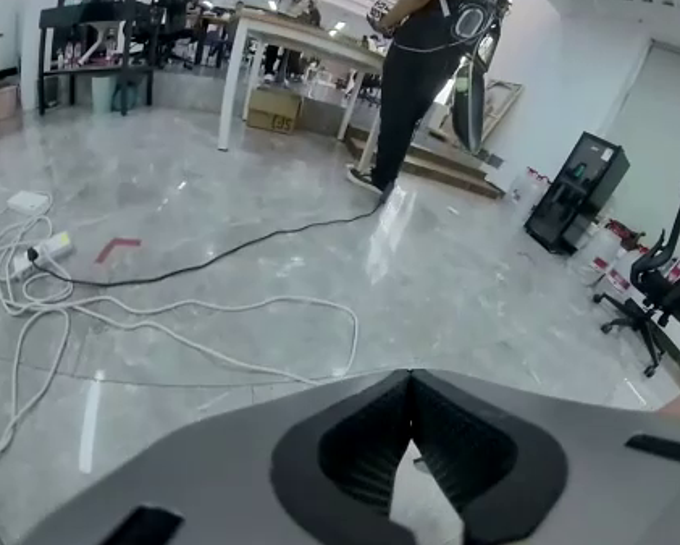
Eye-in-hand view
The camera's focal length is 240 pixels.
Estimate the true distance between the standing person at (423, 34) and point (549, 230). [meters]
I get 1.859 m.
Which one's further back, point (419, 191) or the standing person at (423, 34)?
Point (419, 191) is farther.
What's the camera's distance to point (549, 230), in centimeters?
160.0 cm.
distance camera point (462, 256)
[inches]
It's 44.7 in away.
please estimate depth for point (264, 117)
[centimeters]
I'd estimate 183.2 cm.
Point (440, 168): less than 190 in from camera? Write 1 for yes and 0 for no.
1
